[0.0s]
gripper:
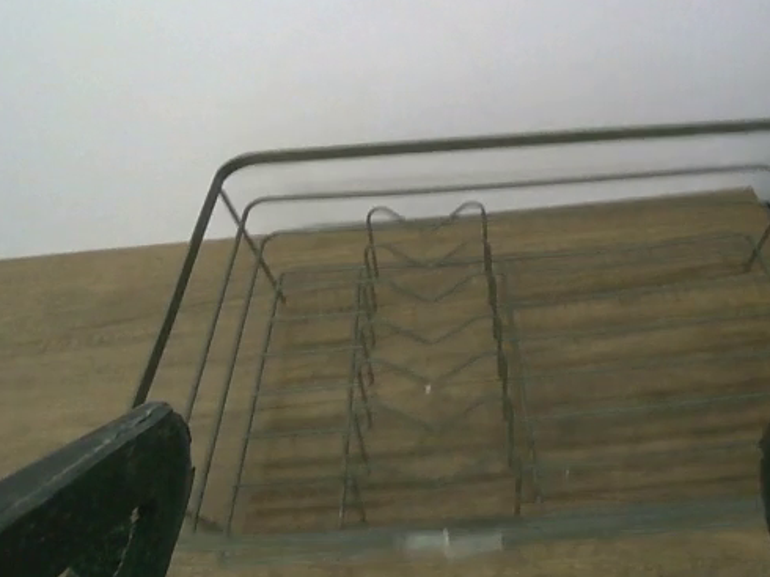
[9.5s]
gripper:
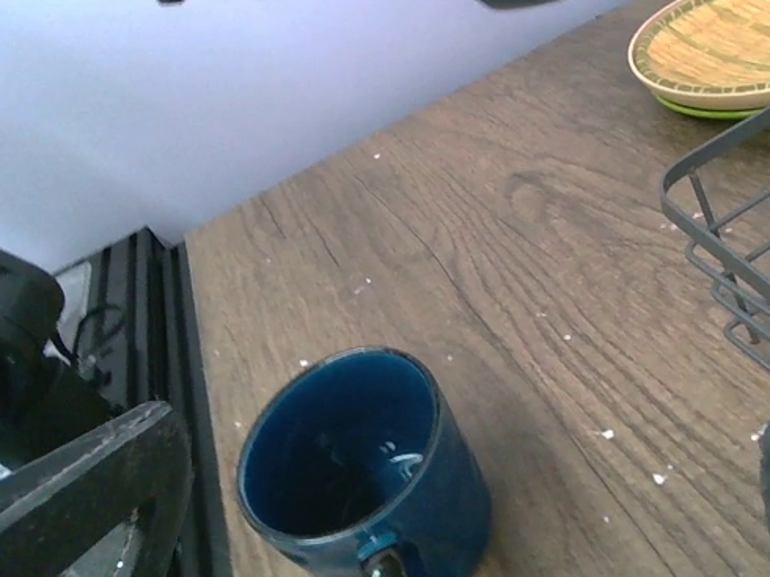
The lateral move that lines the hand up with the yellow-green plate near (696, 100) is 6.4 in right.
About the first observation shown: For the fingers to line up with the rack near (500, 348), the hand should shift 0.8 in right.
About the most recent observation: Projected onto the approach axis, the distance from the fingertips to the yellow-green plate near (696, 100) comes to 14.8 in.
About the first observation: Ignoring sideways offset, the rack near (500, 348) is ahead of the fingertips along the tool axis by 11.1 in.
